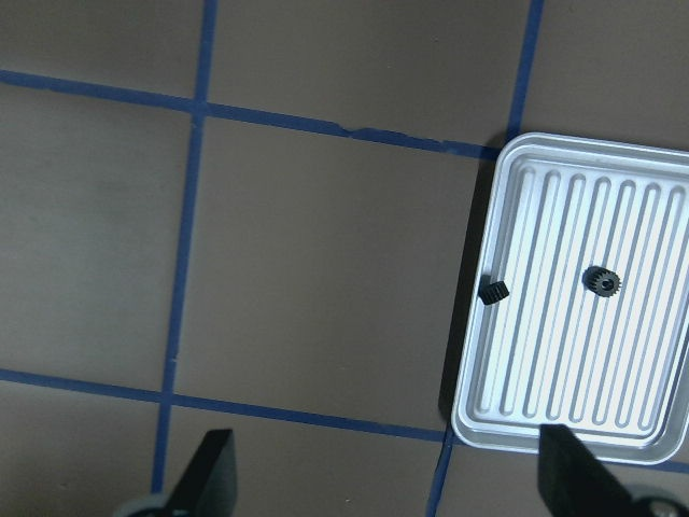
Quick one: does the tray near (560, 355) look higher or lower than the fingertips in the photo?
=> higher
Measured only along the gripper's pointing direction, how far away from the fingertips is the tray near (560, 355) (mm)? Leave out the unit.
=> 257
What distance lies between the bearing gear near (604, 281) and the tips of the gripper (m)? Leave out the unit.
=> 0.315
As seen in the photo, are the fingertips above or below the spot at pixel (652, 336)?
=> below
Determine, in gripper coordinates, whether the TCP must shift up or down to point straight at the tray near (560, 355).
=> down
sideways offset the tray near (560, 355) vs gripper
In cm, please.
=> right by 16.7
